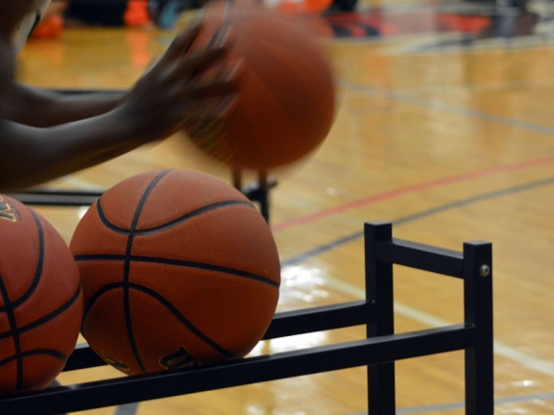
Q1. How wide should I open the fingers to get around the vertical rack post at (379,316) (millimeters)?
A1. 32 mm

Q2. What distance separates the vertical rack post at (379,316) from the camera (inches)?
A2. 77.0 in

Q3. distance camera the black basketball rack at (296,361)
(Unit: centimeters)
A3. 170.4 cm

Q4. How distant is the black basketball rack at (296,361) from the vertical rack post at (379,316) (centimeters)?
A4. 28.4 cm

